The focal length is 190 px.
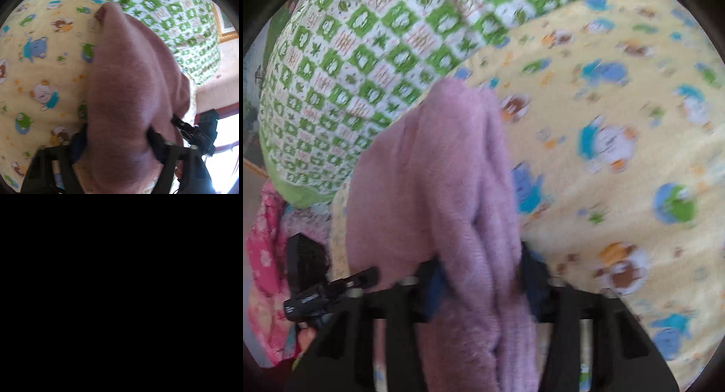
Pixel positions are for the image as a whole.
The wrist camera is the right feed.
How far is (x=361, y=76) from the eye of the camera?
189mm

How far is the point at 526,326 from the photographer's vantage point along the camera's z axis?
0.298 ft

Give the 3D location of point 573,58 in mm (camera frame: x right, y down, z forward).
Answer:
(75, -115, 105)

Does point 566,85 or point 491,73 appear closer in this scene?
point 566,85

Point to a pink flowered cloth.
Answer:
[264, 256]

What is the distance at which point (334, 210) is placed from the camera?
471 mm

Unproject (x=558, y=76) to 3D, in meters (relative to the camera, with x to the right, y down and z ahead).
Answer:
(0.059, -0.094, 0.110)

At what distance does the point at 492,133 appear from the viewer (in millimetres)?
119

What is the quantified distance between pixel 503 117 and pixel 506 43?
114 mm

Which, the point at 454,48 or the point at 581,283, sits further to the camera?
the point at 454,48

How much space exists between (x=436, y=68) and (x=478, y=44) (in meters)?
0.071

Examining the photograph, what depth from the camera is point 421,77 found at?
8.62 inches

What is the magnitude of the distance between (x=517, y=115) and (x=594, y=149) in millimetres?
63

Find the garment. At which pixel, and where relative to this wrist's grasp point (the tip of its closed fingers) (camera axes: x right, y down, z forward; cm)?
(459, 201), offset (-1.3, -3.5, -3.1)

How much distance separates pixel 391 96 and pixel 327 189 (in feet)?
1.474

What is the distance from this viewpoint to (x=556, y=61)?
11.5cm

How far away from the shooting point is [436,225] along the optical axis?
9.8 centimetres

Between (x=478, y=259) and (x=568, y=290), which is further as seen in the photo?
(x=478, y=259)

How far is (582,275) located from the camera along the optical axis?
3.49 inches
